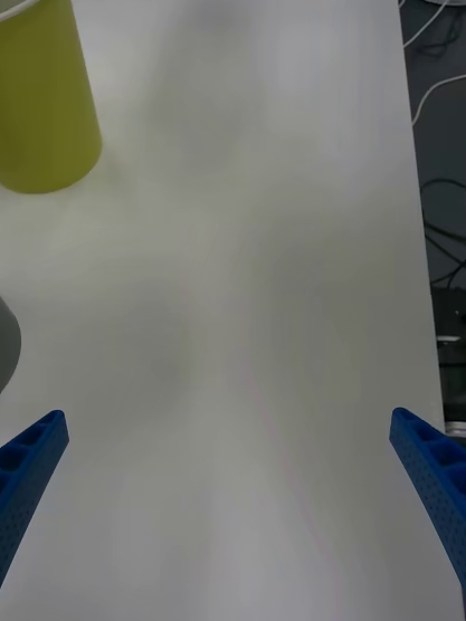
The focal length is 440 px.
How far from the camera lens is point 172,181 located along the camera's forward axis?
0.580 meters

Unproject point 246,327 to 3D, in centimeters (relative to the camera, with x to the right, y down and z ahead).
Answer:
(1.5, 1.9, 48.5)

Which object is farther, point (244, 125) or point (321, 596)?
point (244, 125)

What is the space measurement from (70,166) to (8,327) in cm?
23.1

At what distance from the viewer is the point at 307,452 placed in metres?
0.426

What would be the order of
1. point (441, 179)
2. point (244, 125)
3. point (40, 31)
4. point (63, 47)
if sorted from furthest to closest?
1. point (441, 179)
2. point (244, 125)
3. point (63, 47)
4. point (40, 31)

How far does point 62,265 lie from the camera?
0.521 m

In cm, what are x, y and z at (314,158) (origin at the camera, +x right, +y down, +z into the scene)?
(11.3, -21.1, 60.0)

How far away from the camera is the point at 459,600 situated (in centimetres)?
37.7

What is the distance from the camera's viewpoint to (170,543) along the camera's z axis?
391 mm

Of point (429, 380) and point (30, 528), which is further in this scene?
point (429, 380)

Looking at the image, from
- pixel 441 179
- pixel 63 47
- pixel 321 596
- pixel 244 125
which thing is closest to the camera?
pixel 321 596

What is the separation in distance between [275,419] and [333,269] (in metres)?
0.192

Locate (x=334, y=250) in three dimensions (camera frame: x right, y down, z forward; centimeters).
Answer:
(12.4, -7.3, 53.2)

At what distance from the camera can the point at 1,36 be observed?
37.7cm

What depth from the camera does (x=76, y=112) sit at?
510mm

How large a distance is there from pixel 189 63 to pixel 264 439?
0.595 meters

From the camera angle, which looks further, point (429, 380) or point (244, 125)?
point (244, 125)

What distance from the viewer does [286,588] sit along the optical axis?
0.377 metres

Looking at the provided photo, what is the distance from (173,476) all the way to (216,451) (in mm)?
45

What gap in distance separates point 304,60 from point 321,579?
0.711 m

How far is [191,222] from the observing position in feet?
1.802

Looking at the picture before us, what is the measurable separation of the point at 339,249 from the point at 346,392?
0.177 m
